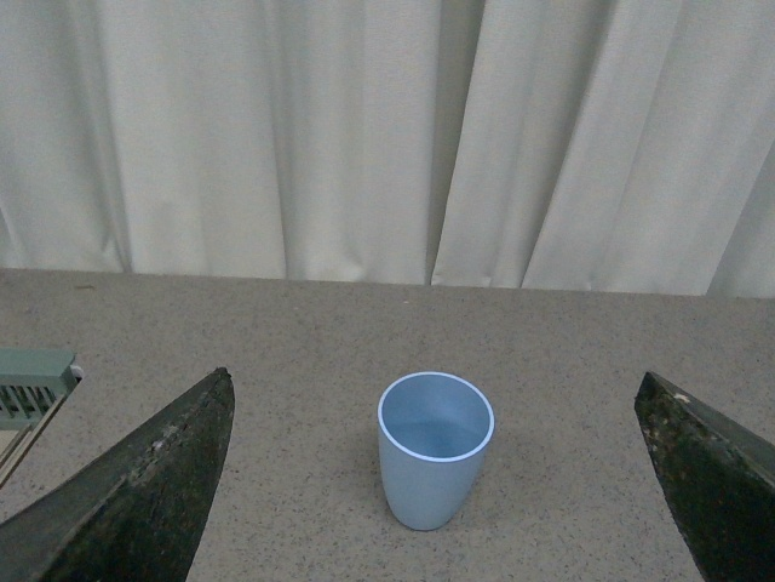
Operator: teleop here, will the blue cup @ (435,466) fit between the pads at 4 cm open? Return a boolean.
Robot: false
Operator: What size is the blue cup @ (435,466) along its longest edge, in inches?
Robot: It comes to about 4.6 in.
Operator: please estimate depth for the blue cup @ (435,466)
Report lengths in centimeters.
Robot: It's about 29.9 cm away.
